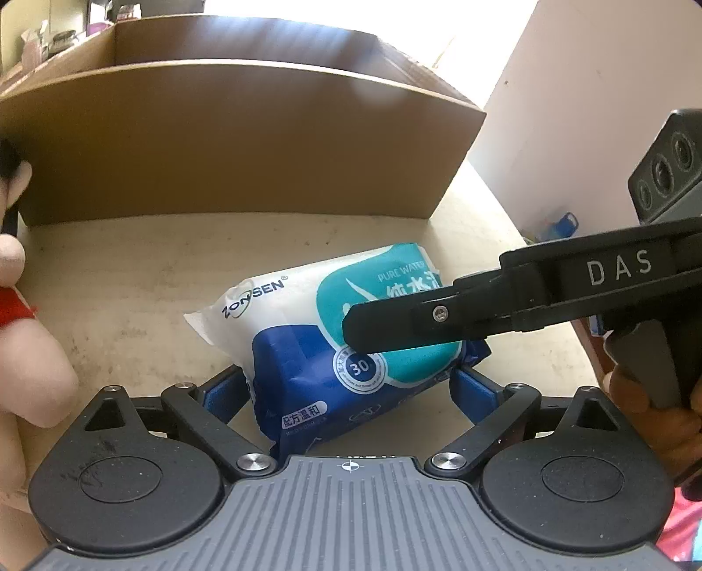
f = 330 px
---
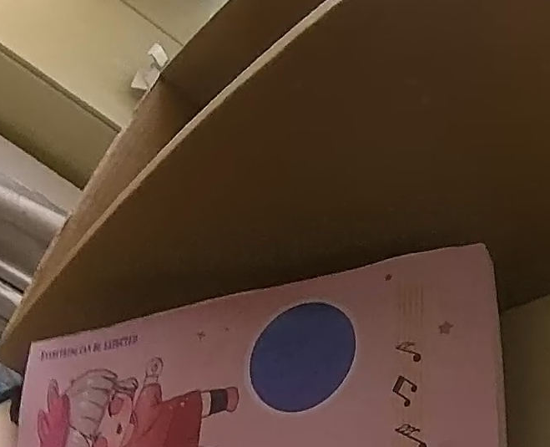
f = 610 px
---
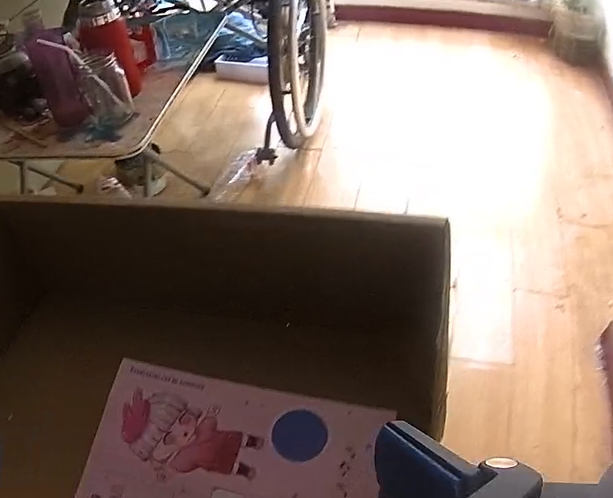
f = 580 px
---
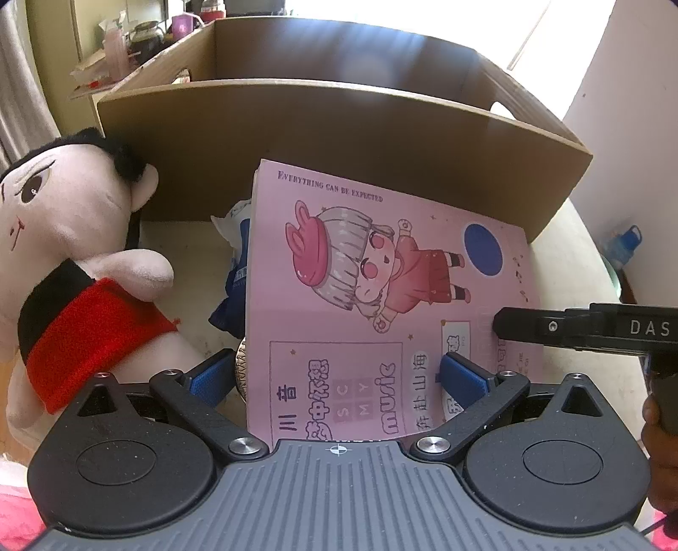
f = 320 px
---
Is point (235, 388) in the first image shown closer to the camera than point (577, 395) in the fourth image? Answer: no
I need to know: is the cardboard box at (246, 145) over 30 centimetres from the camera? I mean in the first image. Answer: no
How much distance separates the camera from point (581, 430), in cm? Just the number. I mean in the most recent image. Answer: 5.4
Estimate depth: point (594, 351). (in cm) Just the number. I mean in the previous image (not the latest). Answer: 108.1
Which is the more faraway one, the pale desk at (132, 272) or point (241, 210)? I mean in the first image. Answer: point (241, 210)
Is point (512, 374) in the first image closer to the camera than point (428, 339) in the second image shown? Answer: no
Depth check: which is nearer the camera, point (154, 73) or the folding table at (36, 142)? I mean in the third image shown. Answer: folding table at (36, 142)
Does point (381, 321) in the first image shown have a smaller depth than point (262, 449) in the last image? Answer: no
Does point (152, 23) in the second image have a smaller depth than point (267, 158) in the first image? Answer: no
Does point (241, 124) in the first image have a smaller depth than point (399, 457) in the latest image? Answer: no
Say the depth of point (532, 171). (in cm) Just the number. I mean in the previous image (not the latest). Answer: 151.0
